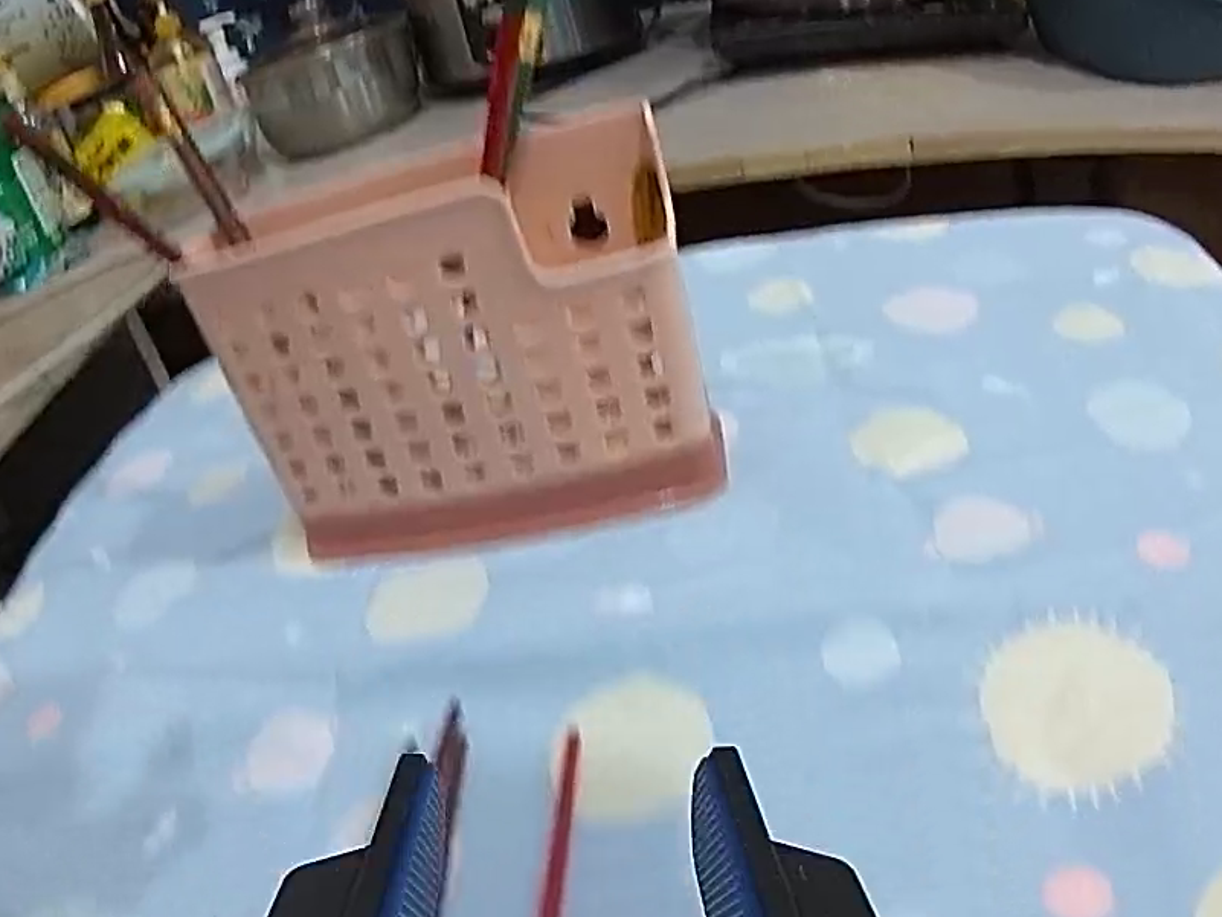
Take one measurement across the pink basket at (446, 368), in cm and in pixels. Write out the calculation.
Actual size ≈ 15.6 cm
Opposite edges: (408, 164), (490, 538)
Size in the image = √((490 - 408)² + (538 - 164)²) = 383 px
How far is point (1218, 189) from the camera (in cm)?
60.7
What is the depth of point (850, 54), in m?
0.72
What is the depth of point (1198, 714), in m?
0.23
